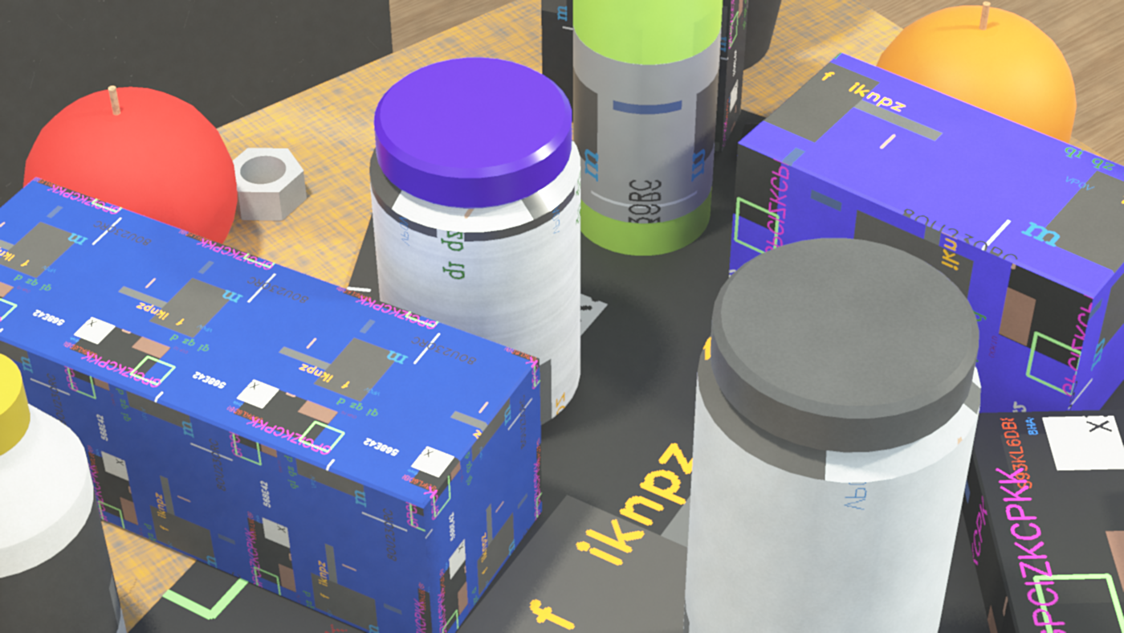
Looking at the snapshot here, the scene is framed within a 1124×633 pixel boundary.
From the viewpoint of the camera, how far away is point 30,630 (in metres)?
0.557

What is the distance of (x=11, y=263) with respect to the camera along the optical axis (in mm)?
630

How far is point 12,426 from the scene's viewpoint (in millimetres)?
528

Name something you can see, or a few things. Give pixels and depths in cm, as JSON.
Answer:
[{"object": "nut", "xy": [268, 184], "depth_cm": 74.5}, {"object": "box", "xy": [957, 216], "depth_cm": 63.5}]

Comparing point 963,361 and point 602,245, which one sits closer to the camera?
point 963,361

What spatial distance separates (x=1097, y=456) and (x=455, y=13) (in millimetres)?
1402

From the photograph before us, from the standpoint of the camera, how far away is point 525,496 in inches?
24.62

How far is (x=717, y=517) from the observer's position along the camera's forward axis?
504mm

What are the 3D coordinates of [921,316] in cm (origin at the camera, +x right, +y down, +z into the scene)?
(8.5, 0.0, 48.4)

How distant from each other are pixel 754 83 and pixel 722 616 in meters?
0.336

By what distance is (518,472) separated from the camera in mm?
613

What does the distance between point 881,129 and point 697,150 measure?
72mm

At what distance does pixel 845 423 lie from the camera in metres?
0.463

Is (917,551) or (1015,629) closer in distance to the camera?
(917,551)

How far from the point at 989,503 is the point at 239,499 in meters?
0.221

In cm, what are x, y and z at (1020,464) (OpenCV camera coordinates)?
(13.8, 4.5, 62.1)

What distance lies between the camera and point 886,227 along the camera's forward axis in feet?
2.115

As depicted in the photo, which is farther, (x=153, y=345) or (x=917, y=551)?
(x=153, y=345)
